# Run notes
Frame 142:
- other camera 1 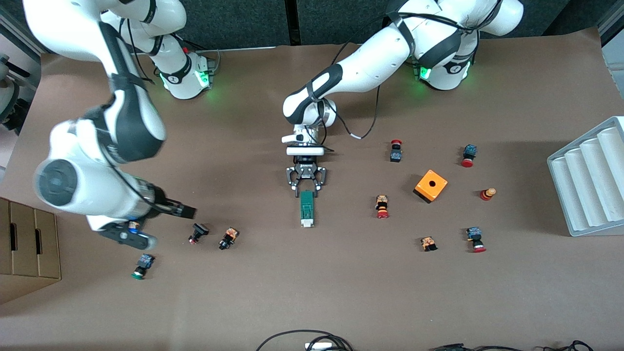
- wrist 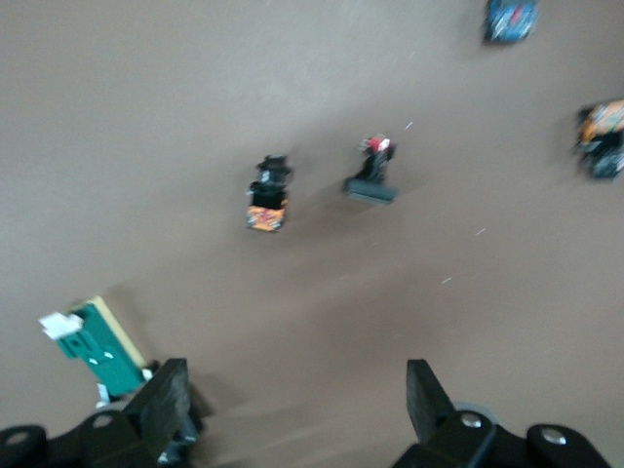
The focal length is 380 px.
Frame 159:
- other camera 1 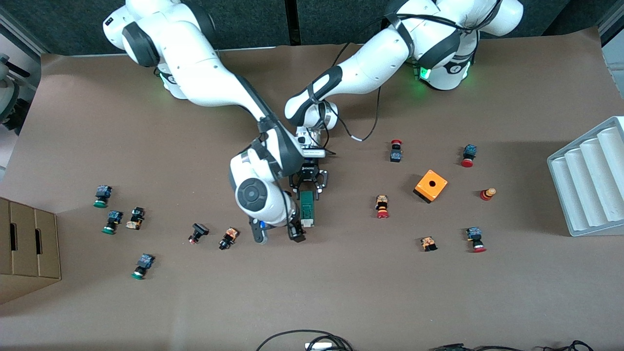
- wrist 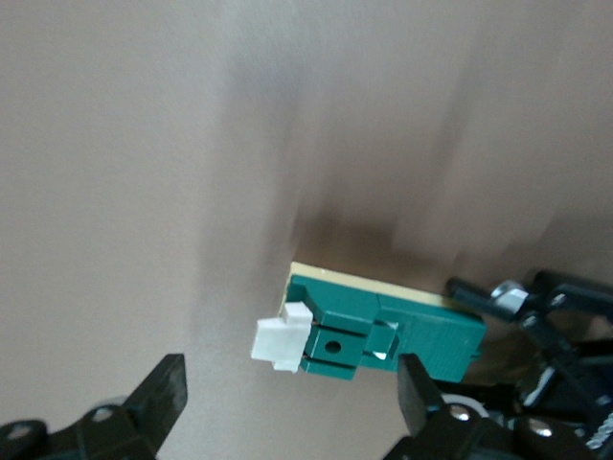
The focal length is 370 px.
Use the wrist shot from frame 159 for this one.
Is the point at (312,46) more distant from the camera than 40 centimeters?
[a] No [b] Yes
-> a
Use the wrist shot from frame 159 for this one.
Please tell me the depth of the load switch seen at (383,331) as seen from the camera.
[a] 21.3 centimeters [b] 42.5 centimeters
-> a
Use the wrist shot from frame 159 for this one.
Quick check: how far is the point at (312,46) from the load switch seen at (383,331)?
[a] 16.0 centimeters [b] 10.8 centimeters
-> a
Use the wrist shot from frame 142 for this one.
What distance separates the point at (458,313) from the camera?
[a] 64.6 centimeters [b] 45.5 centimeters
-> b
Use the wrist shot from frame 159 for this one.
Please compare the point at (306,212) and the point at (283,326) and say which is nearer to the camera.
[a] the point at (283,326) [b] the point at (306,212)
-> a
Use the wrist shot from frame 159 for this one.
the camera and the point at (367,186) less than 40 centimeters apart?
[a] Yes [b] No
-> a
